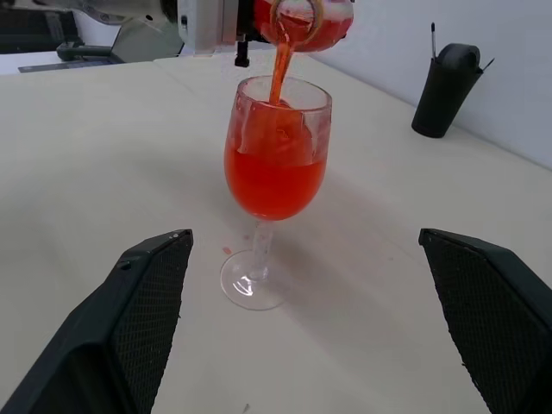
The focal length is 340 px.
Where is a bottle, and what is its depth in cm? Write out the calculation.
Pixel: (311, 25)
Endpoints: (255, 25), (349, 25)
Size in the image = 349 − 255 = 94 px
Real size ≈ 6.2 cm
Distance = focal length × real size ÷ size in the image = 340 × 6.2 ÷ 94 = 22.4 cm
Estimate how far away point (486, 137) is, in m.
0.611
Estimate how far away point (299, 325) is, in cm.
27.9
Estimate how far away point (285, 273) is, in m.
0.317
